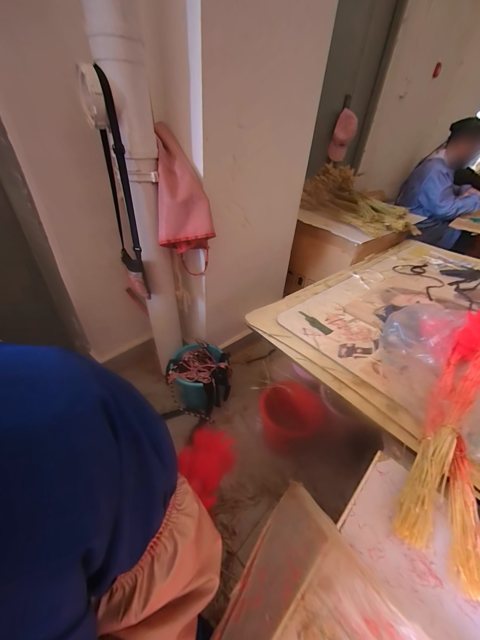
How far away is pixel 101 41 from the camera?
459 millimetres

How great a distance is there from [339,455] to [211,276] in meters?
0.768

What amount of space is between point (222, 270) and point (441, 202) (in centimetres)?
150.5

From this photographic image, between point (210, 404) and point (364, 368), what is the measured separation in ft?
1.939

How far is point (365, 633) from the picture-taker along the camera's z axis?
10.70 inches

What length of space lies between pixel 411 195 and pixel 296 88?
1.131 meters

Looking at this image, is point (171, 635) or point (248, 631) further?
point (248, 631)

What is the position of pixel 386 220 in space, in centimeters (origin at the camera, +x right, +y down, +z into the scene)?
(66.9, -45.2, 115.4)

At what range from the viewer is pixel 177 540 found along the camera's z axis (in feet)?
0.755

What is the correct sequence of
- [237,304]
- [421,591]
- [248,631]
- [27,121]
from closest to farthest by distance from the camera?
[248,631] < [421,591] < [27,121] < [237,304]

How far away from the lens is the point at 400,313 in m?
0.719

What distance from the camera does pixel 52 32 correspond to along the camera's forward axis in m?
0.456

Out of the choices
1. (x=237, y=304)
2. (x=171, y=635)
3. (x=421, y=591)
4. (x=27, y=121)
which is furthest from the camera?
(x=237, y=304)

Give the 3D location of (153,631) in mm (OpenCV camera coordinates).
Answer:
(-72, 260, 211)

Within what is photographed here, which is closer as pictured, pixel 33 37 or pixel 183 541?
pixel 183 541

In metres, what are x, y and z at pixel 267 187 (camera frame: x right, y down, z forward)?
(0.097, -0.465, 0.888)

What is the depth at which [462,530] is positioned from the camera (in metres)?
0.340

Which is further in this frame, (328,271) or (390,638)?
(328,271)

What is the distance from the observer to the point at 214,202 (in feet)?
2.703

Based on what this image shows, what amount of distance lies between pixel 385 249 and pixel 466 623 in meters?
1.256

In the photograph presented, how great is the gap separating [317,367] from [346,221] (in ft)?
2.870

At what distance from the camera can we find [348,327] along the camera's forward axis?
0.751 meters

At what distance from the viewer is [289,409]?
0.878 m
